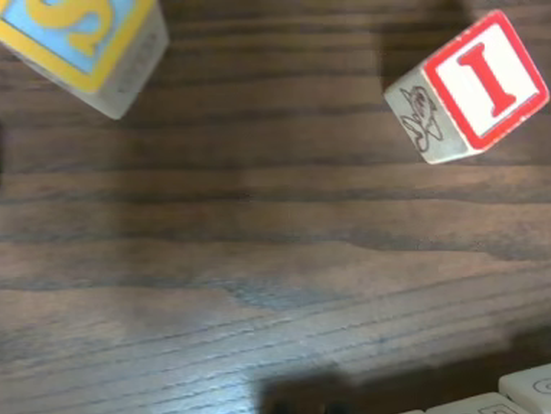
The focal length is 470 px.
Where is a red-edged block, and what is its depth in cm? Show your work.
Location: (475, 88)
Edge pixels: (439, 51), (501, 138)
Size in the image = √((501 - 439)² + (138 - 51)²) = 107 px
Real size ≈ 3.0 cm
Distance = focal length · real size / size in the image = 470 · 3.0 / 107 = 13.2 cm
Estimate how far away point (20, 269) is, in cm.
14.0
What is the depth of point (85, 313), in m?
0.144
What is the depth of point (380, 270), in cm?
16.0
